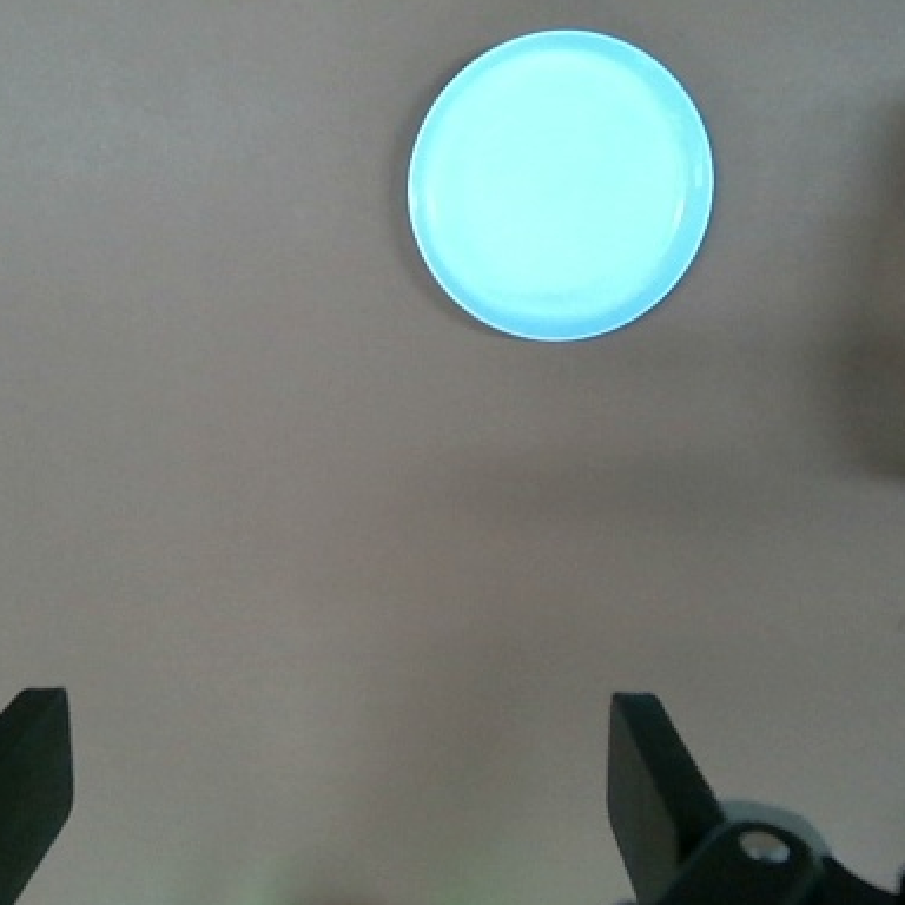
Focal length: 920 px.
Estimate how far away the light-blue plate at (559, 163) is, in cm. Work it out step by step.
Physical size ≈ 18.5 cm
Edges: (560, 31), (560, 340)
Apparent size = 340 − 31 = 309 px
Depth = focal length × physical size / apparent size = 920 × 18.5 / 309 = 55.1 cm
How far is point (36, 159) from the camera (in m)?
0.575
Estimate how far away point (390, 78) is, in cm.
56.2
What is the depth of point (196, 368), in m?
0.600
